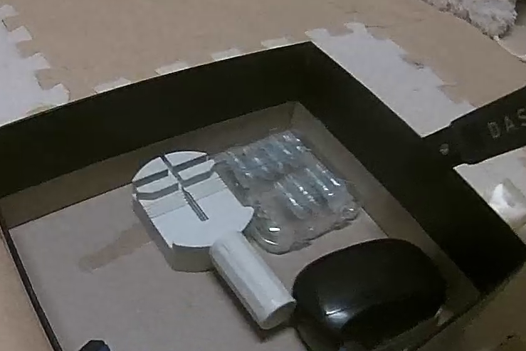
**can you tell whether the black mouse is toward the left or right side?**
right

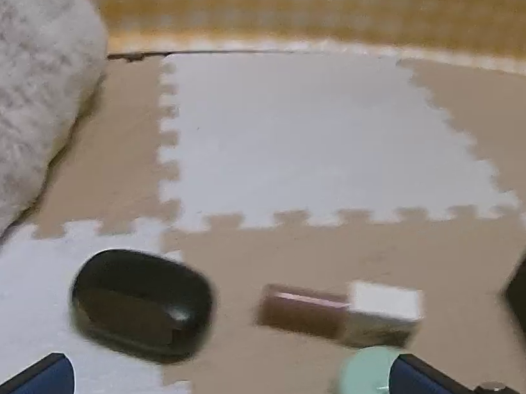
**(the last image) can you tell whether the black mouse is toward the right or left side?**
left

